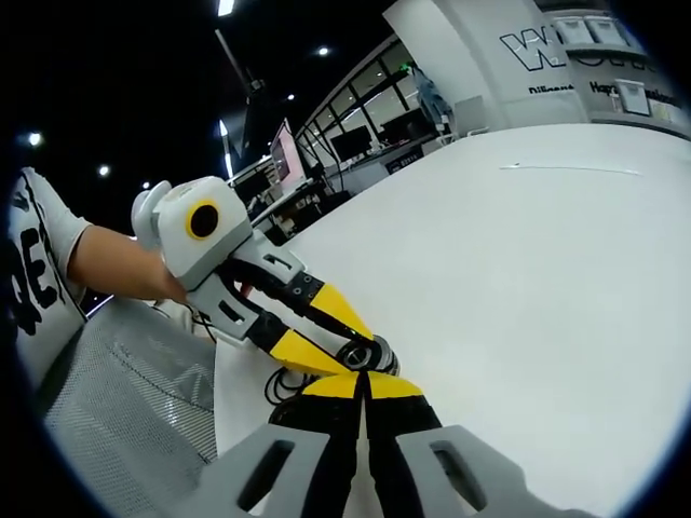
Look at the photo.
How far is the point at (362,70) away from the point at (219,153)? I need it in cm. No need to be exact. Answer: 303
Is it more than 450 centimetres from the camera to the point at (392,89)? (yes/no) Answer: No
Which is the more faraway one, the point at (199,200) or the point at (408,303)? Answer: point at (408,303)
Camera-to-point at (219,153) range? I need it in cm. No need to be exact. Answer: 345
The point at (362,70) vs the point at (468,106): is the first one farther from the camera? (yes/no) Answer: Yes
How far into the scene is the point at (244,168), counting from the camera? I need it in cm. No need to be exact. Answer: 424
